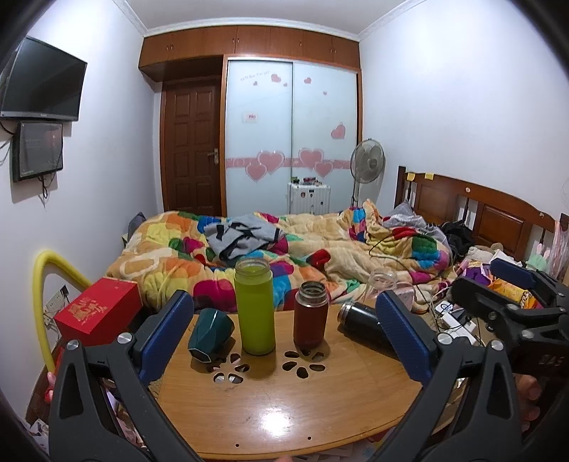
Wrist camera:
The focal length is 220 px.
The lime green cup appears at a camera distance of 319mm.
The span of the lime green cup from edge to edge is 58mm.
